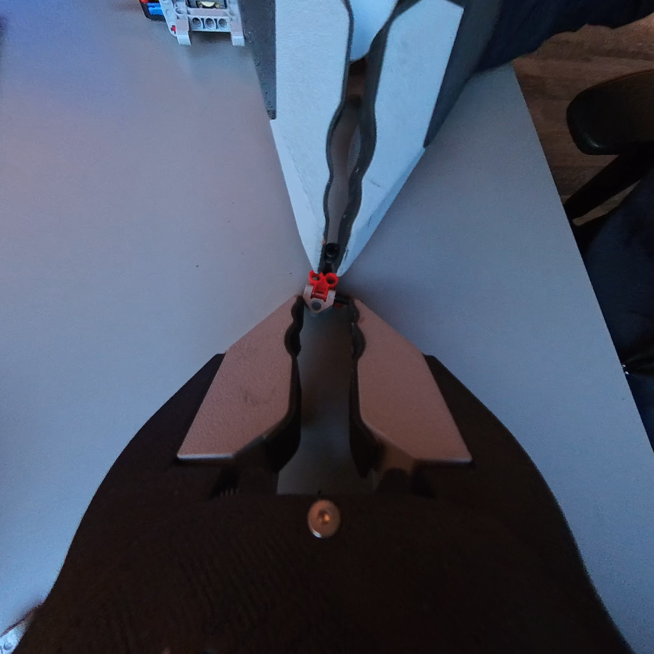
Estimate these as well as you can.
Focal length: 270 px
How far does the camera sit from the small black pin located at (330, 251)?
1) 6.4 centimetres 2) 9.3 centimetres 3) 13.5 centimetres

3

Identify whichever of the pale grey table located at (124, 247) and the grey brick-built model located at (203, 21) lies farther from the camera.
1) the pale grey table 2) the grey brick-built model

2

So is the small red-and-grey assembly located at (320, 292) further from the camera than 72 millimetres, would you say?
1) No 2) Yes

2

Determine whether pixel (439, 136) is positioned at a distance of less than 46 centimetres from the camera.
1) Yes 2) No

1

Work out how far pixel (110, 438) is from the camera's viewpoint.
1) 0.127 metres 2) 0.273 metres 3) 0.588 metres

1

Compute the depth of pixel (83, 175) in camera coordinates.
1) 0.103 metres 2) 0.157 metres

2

